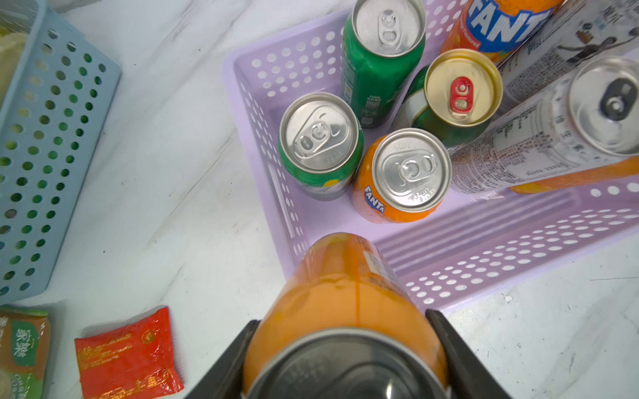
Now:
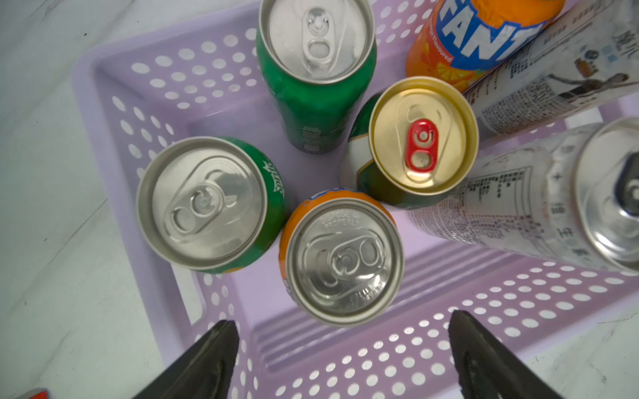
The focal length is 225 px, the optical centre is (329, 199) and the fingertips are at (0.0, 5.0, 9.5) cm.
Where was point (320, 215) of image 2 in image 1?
[393, 140]
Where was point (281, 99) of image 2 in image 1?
[359, 72]
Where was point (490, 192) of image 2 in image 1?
[513, 127]
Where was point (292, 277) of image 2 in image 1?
[375, 179]
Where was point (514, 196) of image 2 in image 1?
[530, 122]
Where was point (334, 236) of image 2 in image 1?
[402, 154]
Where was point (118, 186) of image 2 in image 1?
[248, 136]
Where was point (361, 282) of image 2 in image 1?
[421, 184]
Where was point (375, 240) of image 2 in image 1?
[430, 157]
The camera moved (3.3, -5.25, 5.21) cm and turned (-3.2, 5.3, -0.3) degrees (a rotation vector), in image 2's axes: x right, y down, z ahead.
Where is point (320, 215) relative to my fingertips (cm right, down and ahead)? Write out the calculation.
Match in image 1: (393, 140)
Lens distortion: small
Without the rotation = (393, 140) rotated by (3.2, -5.3, 0.3) degrees = (372, 128)
Disparity in y = 128 − 215 = -87 px
Pixels from centre = 128 − 199 = -71 px
Depth = (focal length × move down − pixels from centre × move ahead) / disparity = (225 × (-5.25) − (-71) × 5.21) / (-87) = (-1181.25 − (-369.91)) / (-87) = -811.34 / (-87) = 9.3 cm
Right of the camera = (x − centre x) × depth / focal length = (320 − 329) × 9.3 / 225 = -0.4 cm
Down from the camera = (y − centre y) × depth / focal length = (215 − 199) × 9.3 / 225 = 0.7 cm
Offset = (right, down, depth) − fingertips = (-0.4, 0.7, 9.3) − (0.0, 5.0, 9.5) = (-0.4, -4.3, -0.2) cm
Is that point where the fingertips would close? no
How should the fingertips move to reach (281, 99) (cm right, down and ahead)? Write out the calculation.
Match in image 1: (359, 72)
Lens distortion: small
Without the rotation = (359, 72) rotated by (3.2, -5.3, 0.3) degrees = (339, 56)
Disparity in x = 339 − 281 = 58 px
Pixels from centre = 339 − 329 = 10 px
Depth = (focal length × move right − pixels from centre × move ahead) / disparity = (225 × 3.3 − 10 × 5.21) / 58 = (742.5 − 52.1) / 58 = 690.4 / 58 = 11.9 cm
Right of the camera ≈ -2.6 cm
Down from the camera ≈ -5.0 cm
Offset = (right, down, depth) − fingertips = (-2.6, -5.0, 11.9) − (0.0, 5.0, 9.5) = (-2.6, -10.0, 2.4) cm
Is that point where the fingertips would close? no
